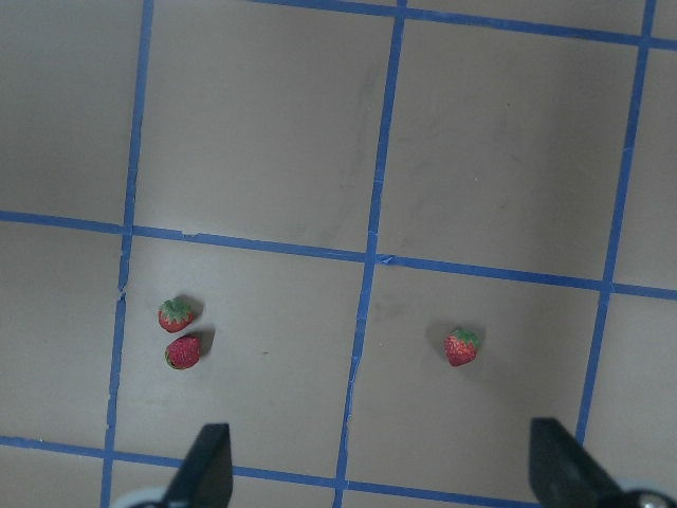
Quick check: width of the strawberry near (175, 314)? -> about 3.1 cm
